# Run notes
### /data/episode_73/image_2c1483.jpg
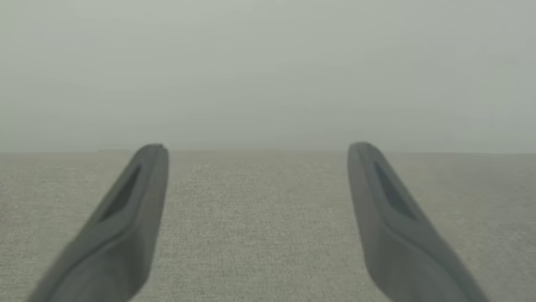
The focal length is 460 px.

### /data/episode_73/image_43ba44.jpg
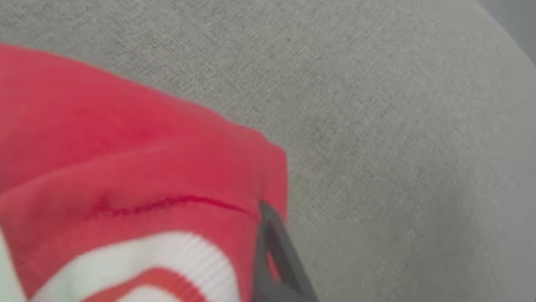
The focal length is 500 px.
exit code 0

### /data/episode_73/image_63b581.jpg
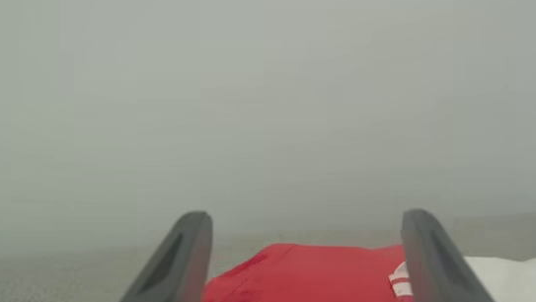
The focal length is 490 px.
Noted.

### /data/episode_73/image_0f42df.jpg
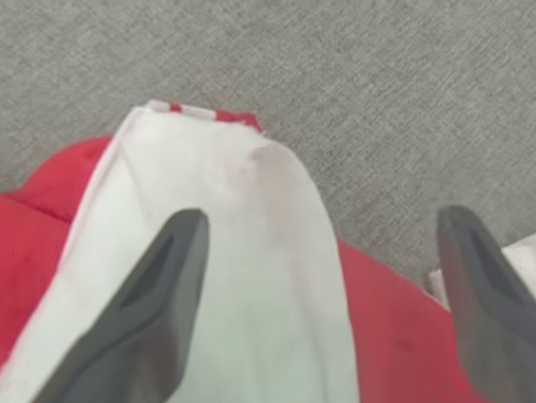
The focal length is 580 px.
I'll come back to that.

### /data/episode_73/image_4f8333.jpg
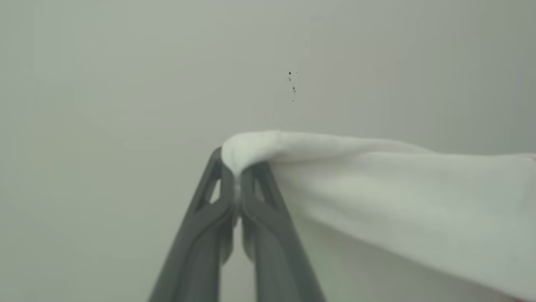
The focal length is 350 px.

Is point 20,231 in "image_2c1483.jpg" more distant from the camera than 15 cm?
yes
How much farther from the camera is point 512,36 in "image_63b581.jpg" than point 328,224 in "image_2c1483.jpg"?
22.7 cm
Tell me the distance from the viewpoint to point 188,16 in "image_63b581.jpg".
55.7 cm
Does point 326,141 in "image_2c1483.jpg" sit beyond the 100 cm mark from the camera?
no
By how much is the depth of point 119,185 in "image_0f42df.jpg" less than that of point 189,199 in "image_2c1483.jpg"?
26.5 cm
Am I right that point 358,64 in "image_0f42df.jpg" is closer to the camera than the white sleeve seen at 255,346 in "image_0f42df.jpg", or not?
no
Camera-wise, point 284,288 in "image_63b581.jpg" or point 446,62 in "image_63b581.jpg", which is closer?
point 284,288 in "image_63b581.jpg"
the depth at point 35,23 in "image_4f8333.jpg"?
40.6 cm
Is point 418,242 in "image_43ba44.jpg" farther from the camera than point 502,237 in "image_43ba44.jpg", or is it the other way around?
point 502,237 in "image_43ba44.jpg"
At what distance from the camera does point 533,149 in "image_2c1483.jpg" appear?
78.2 cm
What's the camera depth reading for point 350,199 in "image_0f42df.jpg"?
17.2 cm
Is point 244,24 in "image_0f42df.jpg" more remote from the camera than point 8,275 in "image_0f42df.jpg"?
yes
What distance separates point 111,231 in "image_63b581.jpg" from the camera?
63.5 cm
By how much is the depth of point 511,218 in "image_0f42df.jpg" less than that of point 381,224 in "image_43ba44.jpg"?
8.1 cm
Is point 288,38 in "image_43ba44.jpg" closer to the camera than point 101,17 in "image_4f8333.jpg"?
yes
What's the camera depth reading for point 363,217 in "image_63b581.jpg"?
66.6 cm
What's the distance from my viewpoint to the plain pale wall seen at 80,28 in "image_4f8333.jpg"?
41.2 cm
